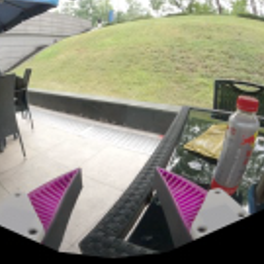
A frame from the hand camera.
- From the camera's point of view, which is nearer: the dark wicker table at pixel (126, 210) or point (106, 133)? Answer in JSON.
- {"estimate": "dark wicker table at pixel (126, 210)"}
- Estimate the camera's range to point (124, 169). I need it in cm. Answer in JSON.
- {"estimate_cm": 146.7}
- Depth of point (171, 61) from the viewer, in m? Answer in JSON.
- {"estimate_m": 3.320}
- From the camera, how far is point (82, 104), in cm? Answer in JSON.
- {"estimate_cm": 250.1}
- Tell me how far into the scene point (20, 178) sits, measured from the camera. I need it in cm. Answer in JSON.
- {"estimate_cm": 116.9}
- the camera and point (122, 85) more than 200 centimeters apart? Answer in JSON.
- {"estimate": true}
